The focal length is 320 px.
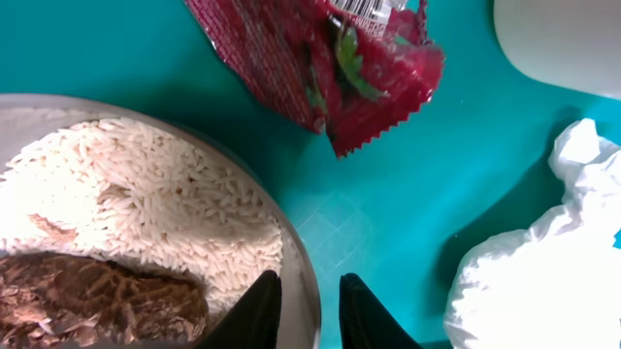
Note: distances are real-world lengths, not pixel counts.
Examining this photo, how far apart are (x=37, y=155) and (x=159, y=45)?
0.054m

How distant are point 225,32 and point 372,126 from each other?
2.36 inches

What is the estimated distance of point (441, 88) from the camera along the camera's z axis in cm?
11.7

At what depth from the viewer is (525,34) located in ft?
0.310

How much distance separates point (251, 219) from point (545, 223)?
0.351 ft

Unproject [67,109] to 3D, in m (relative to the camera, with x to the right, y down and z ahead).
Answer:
(-0.077, -0.021, 0.099)

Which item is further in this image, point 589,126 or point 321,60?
point 589,126

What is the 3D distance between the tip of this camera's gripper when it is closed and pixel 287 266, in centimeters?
2.4

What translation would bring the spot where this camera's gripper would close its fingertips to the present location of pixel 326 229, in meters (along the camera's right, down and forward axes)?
(0.007, -0.011, 0.036)

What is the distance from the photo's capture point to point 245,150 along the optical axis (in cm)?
11.8

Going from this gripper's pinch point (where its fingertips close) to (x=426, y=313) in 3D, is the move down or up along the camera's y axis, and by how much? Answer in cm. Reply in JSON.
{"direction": "down", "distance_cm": 3.3}

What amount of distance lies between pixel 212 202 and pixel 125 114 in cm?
4.0

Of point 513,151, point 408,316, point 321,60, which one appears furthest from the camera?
point 408,316

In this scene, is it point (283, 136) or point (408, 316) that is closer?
point (283, 136)

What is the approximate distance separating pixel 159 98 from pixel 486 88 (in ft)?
0.393

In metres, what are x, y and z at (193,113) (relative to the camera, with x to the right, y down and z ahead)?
(-0.042, -0.022, 0.112)

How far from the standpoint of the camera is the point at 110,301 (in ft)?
0.341

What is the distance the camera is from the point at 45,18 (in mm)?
99

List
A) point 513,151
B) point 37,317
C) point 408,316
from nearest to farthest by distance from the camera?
point 37,317
point 513,151
point 408,316

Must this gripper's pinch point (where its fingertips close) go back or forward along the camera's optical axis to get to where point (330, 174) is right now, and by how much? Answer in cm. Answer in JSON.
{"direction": "forward", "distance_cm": 2.9}

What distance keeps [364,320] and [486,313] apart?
0.082m

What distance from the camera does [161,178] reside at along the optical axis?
108 mm

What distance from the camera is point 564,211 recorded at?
0.366 ft

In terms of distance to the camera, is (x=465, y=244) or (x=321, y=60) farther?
(x=465, y=244)

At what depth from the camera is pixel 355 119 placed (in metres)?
0.070

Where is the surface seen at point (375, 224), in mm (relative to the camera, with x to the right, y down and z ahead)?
(27, 21, 133)

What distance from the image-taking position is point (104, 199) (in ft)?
0.351
